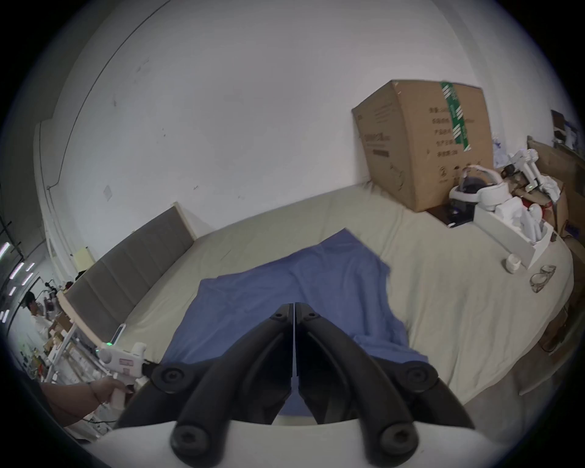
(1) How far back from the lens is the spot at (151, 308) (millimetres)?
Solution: 619 millimetres
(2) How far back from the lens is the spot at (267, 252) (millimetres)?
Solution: 707 millimetres
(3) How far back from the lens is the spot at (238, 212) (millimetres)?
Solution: 1296 millimetres
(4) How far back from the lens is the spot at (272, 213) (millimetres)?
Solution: 1153 millimetres
